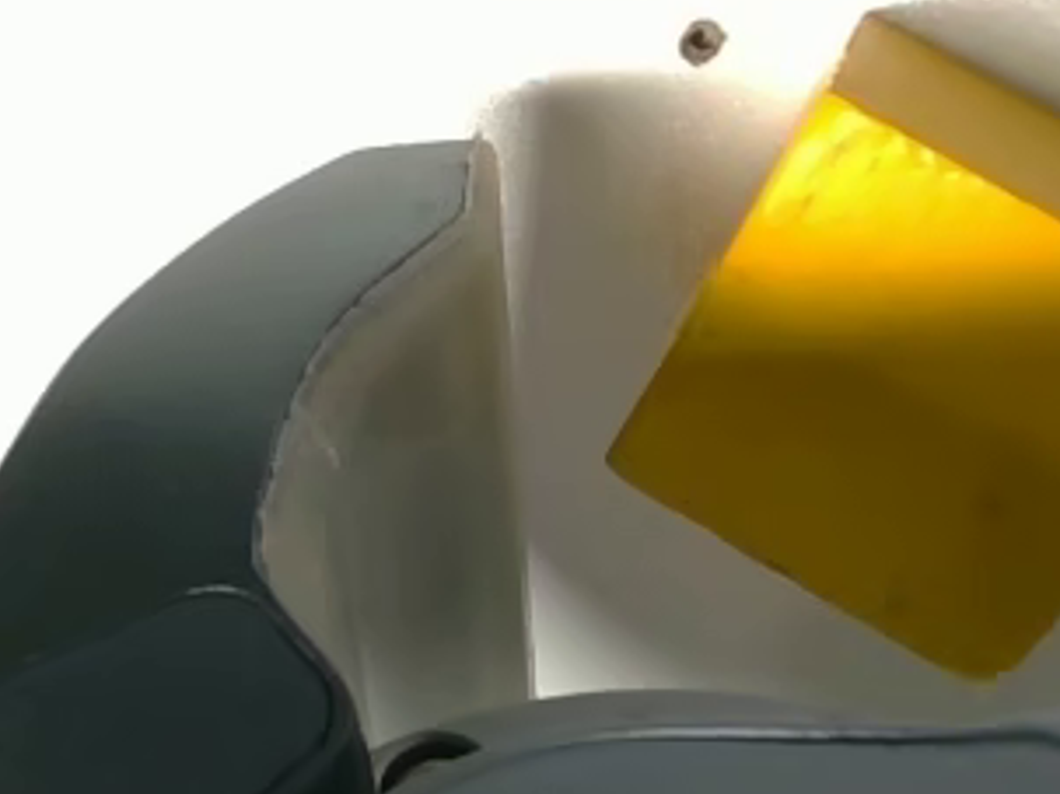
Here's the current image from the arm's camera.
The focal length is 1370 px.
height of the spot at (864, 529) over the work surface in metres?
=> 0.038 metres
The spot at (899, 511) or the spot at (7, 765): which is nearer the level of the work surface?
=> the spot at (899, 511)
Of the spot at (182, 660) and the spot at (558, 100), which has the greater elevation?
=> the spot at (182, 660)
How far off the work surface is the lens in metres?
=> 0.147 metres
